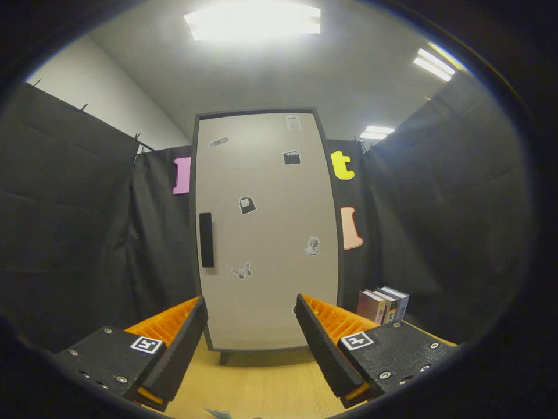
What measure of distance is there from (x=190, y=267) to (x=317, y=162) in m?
1.046

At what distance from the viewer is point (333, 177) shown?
500 millimetres

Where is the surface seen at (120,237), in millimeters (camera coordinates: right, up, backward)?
(-1055, -210, -944)

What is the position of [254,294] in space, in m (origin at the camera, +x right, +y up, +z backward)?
(-0.055, -0.243, -0.431)

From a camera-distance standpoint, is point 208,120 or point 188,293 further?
point 188,293

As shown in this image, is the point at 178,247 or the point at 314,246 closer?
the point at 314,246

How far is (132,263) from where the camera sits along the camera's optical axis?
3.096ft

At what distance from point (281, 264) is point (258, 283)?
7.7cm

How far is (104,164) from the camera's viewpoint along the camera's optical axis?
89.3cm

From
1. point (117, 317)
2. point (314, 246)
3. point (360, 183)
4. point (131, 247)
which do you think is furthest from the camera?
point (360, 183)

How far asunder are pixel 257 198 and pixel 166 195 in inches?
41.81

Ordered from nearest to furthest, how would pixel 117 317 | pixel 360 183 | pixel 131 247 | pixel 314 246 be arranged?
pixel 314 246 < pixel 117 317 < pixel 131 247 < pixel 360 183

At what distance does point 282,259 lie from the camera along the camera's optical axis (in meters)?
0.452

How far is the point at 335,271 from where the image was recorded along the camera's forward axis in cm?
46.4

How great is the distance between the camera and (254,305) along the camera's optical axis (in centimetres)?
42.7

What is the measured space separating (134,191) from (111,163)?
1.078 feet

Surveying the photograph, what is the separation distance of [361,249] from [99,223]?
177.4cm

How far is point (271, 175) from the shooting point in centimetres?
48.0

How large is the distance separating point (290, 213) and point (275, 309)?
28.9 centimetres

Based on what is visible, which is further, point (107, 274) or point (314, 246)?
point (107, 274)

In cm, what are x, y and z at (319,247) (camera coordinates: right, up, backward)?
(10.4, -10.7, -46.8)

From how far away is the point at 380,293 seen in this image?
611mm

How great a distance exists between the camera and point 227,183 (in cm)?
46.6
